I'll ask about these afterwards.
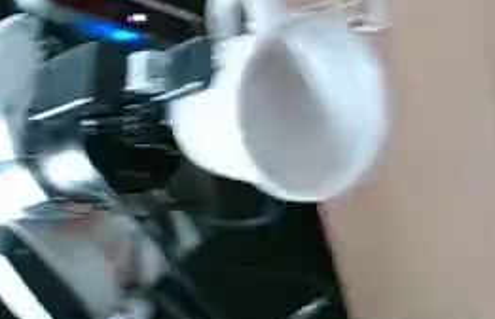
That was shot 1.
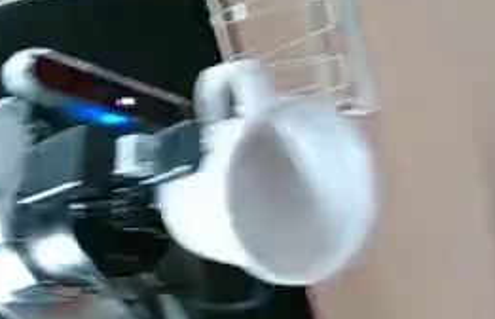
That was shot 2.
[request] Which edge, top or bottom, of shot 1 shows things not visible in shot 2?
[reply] bottom
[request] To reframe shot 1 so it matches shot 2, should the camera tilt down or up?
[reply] up
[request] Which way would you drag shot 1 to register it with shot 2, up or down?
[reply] down
